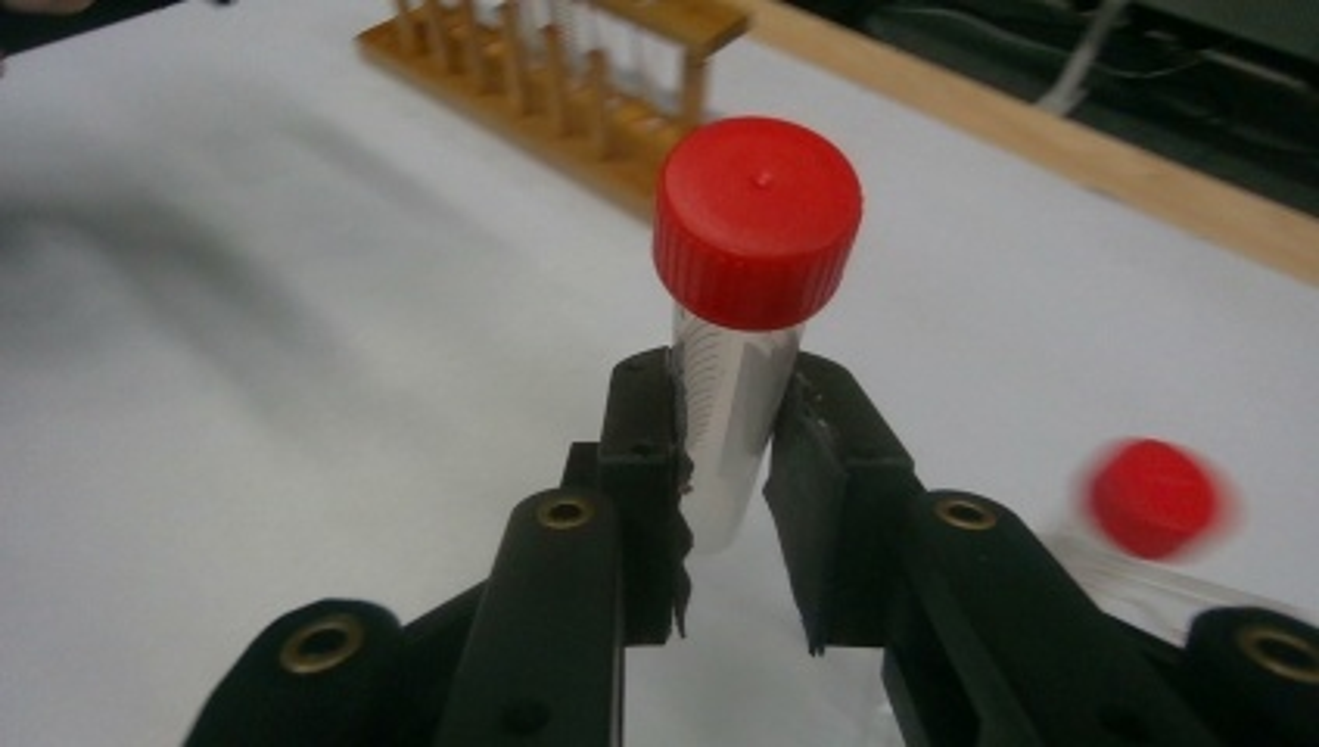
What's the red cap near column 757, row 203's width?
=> 1.8 centimeters
